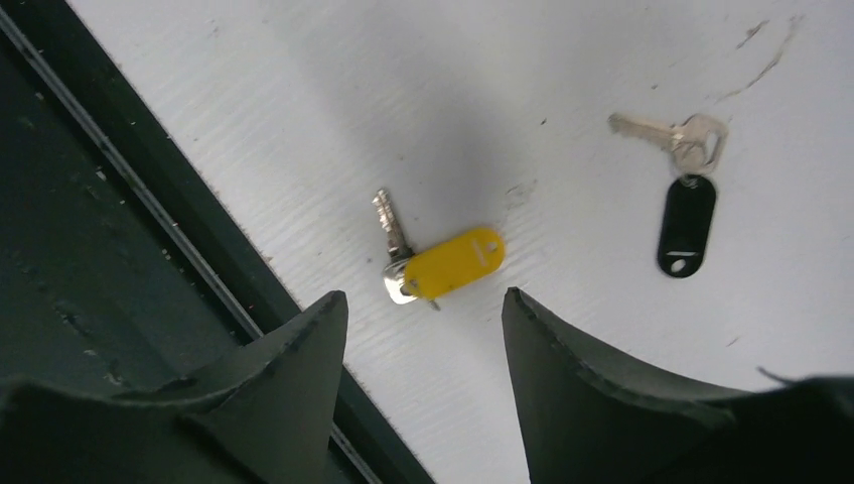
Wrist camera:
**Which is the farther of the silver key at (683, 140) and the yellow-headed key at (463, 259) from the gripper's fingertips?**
silver key

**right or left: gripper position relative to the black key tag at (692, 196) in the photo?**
left

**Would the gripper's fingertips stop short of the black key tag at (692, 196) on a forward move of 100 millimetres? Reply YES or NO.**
NO

